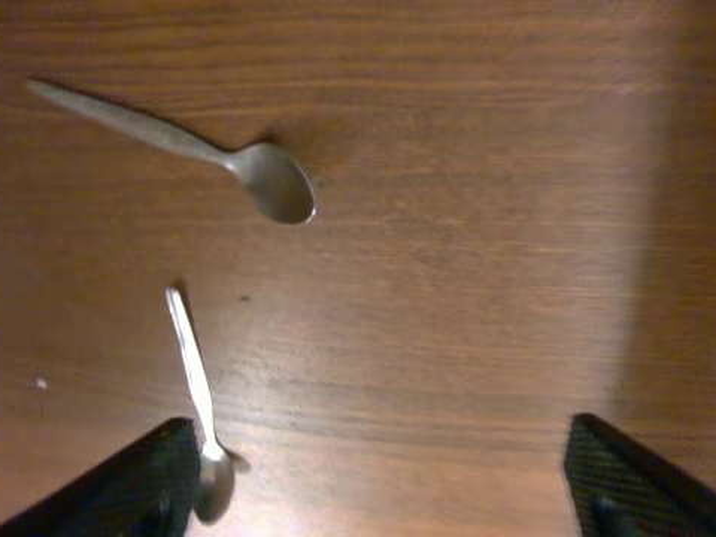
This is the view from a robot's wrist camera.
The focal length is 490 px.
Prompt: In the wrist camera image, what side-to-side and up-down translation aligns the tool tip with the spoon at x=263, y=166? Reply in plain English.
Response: 4.9 cm to the left and 2.4 cm up, roughly.

